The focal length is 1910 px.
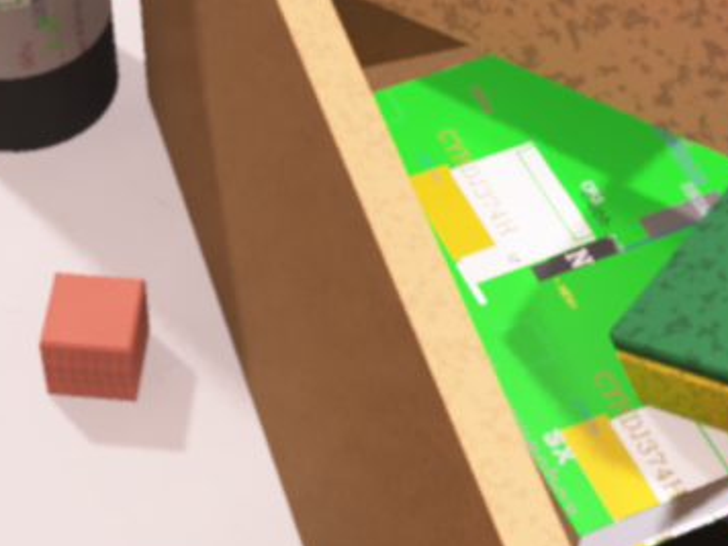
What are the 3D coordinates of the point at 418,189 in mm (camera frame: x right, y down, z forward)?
(15, -24, 548)

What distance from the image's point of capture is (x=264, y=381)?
61.4 cm

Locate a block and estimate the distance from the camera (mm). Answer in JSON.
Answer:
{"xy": [95, 336], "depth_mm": 629}

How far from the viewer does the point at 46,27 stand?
67.3 cm

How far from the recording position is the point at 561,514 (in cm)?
49.6

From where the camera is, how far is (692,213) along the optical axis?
0.546 metres

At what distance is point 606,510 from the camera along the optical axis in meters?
0.487

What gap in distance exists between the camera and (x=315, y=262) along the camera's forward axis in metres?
0.487

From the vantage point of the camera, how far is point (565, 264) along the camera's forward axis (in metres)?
0.534

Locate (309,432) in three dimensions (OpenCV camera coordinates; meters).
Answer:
(-0.016, 0.046, 0.554)

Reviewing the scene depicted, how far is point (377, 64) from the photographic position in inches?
29.40
